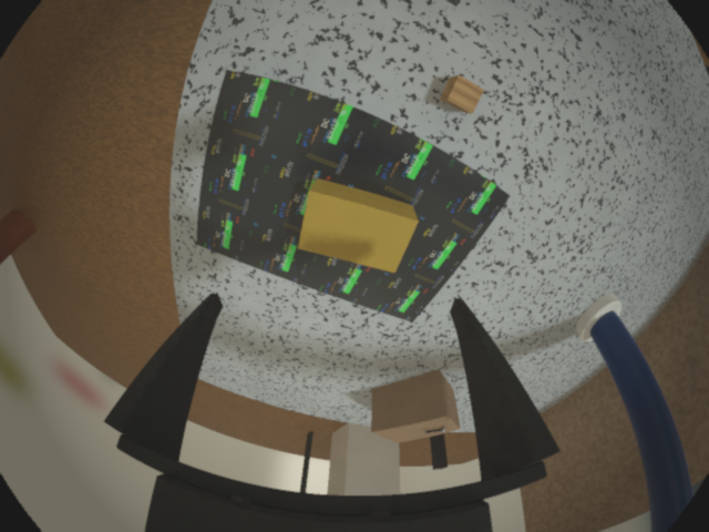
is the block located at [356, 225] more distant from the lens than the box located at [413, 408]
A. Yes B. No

B. No

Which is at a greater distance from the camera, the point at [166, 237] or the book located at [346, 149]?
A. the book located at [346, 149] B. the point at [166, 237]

B. the point at [166, 237]

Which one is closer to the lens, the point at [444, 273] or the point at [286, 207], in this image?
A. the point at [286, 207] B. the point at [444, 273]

A. the point at [286, 207]

